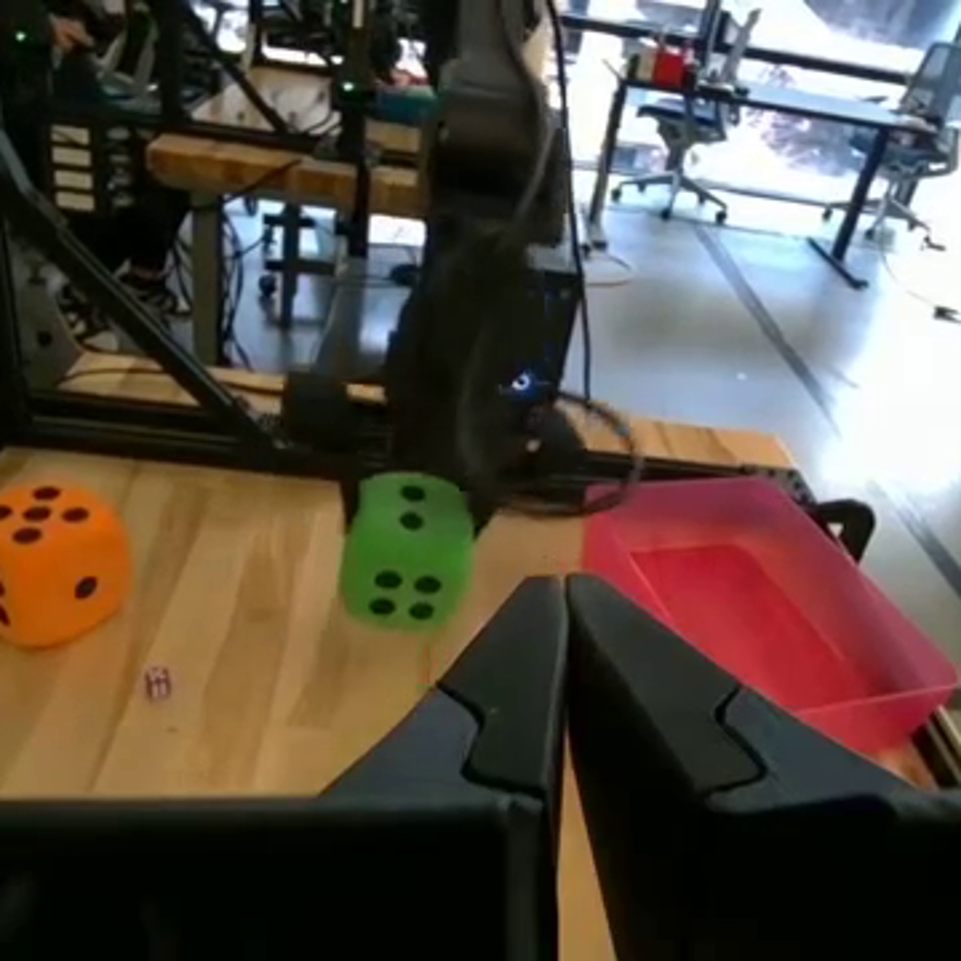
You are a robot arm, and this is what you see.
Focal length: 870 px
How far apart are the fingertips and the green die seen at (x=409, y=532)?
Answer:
Approximately 0.433 m
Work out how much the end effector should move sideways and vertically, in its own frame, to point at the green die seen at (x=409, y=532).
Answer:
Left: 0.064 m / down: 0.167 m
